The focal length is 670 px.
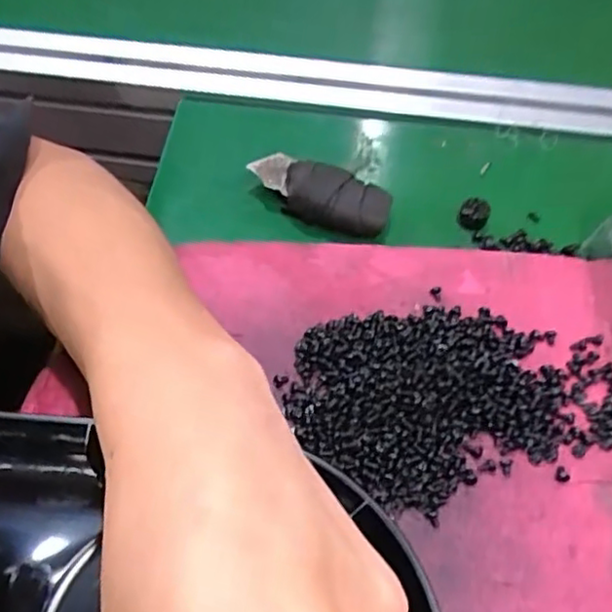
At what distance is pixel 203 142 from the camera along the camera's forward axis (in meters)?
0.426

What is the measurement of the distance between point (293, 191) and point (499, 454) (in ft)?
0.512

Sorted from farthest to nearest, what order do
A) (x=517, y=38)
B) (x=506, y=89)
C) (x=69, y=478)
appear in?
(x=517, y=38) → (x=506, y=89) → (x=69, y=478)

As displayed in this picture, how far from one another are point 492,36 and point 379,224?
0.804m

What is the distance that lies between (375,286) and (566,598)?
0.482ft

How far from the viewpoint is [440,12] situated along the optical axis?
0.926m

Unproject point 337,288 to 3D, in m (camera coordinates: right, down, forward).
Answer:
(0.014, -0.007, 0.315)

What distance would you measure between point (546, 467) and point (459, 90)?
0.237 meters

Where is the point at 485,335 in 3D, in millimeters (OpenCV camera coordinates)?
(75, 13, 300)

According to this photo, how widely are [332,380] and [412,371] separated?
3.2 cm

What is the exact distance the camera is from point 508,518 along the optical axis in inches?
10.46

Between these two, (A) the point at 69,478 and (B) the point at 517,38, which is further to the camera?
(B) the point at 517,38

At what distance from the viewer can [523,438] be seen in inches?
11.06

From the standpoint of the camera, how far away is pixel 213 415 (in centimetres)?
17.8

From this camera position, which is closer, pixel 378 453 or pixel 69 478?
pixel 69 478

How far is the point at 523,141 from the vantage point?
38.7 cm

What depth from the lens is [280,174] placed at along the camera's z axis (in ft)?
1.157

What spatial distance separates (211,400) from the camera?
18.1 centimetres

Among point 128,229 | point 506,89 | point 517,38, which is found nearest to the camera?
point 128,229

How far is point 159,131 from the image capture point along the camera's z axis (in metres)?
0.433

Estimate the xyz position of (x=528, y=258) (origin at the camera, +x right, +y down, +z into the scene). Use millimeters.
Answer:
(104, -22, 338)

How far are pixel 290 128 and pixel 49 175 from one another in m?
0.148

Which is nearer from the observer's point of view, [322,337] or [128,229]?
[128,229]
